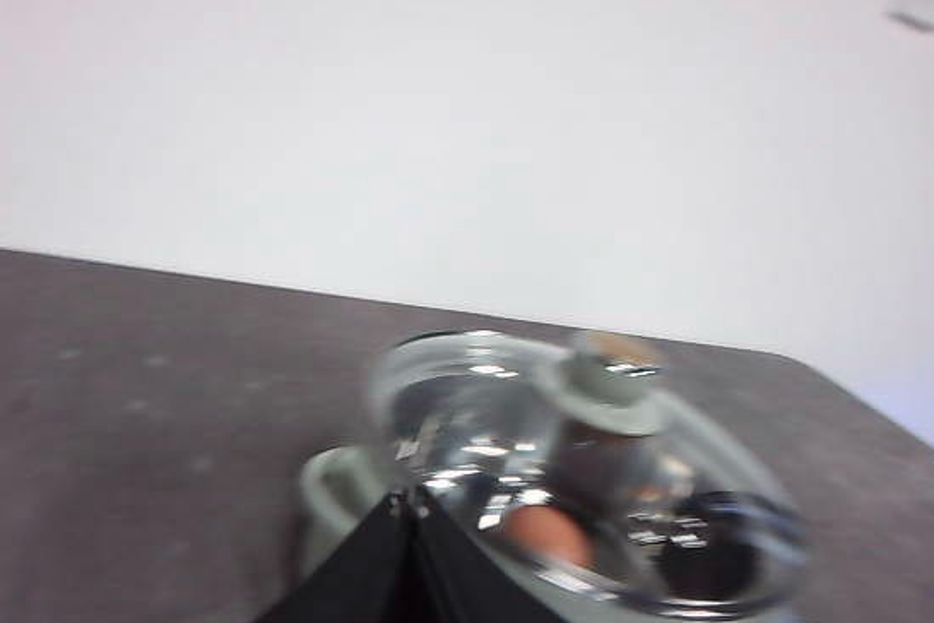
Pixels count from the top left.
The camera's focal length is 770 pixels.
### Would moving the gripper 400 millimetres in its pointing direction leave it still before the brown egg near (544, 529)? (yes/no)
No

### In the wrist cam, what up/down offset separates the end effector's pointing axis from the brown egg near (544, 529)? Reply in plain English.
Roughly 165 millimetres down.

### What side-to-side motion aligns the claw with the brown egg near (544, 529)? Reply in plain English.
74 millimetres to the right to line up with the brown egg near (544, 529).

